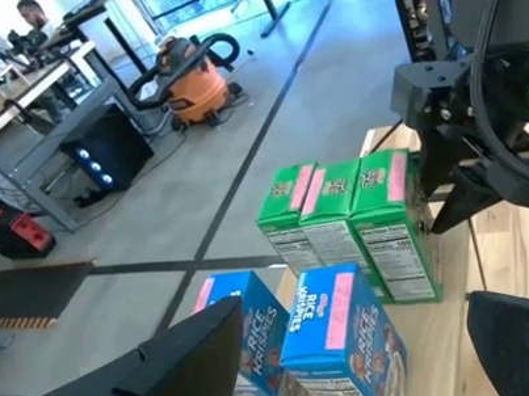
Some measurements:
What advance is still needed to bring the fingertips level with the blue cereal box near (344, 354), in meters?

0.112 meters

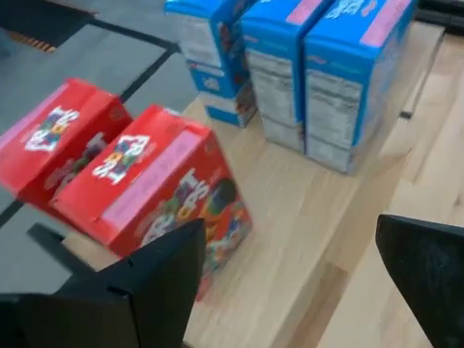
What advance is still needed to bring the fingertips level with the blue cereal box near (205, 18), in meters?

0.142 meters

